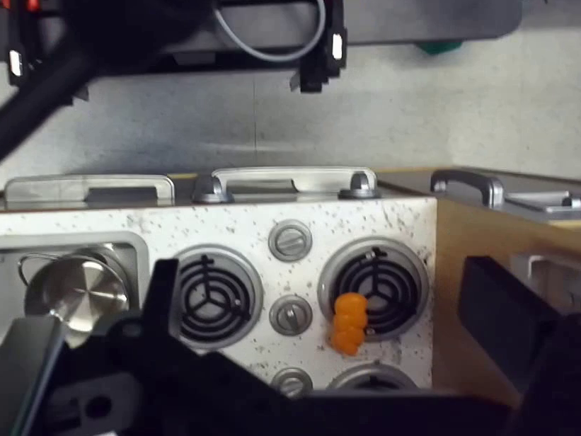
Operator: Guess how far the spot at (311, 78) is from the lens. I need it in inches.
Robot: 20.0 inches
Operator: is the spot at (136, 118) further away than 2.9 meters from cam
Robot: nope
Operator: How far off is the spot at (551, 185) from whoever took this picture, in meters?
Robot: 0.765 meters
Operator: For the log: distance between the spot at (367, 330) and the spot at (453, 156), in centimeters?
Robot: 74.1 centimeters
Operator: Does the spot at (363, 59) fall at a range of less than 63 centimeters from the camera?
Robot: nope
